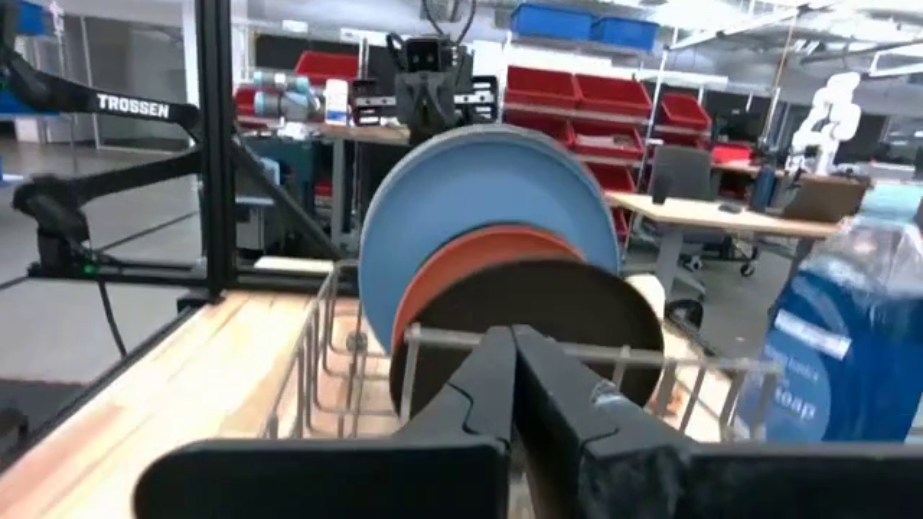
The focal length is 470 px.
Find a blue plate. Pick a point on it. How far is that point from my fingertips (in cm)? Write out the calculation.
Where the fingertips would meet: pixel (509, 339), depth ≈ 10.9 cm
Blue plate: pixel (488, 175), depth ≈ 48.4 cm
Forward = object depth - fingertip depth = 48.4 - 10.9 = 37.5 cm
Right of the fingertips ≈ 1.5 cm
Down from the fingertips ≈ -10.7 cm
Straight-line distance = √(forward² + right² + down²) = √(37.5² + 1.5² + (-10.7)²) = 39.0 cm
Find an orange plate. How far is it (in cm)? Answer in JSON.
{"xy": [498, 244], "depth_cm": 37.3}
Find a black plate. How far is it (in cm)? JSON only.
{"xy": [555, 294], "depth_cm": 30.1}
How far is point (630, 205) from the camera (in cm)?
233.6
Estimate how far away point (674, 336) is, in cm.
68.9
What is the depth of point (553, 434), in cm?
7.0
